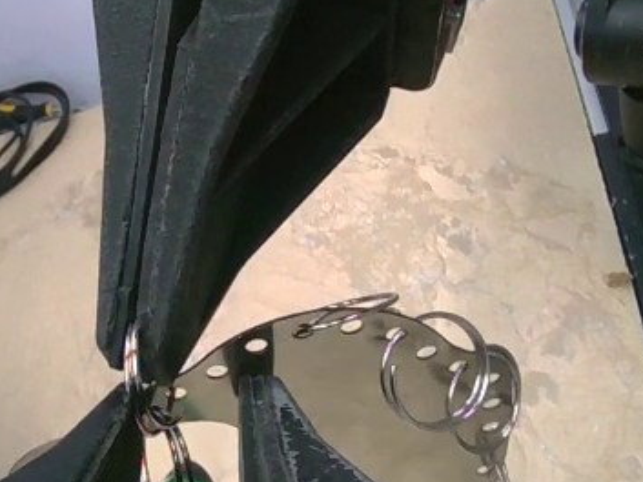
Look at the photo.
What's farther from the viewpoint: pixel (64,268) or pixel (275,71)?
pixel (64,268)
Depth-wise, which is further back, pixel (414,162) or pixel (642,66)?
pixel (414,162)
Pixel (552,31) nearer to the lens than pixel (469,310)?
no
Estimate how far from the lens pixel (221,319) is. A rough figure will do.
564 mm
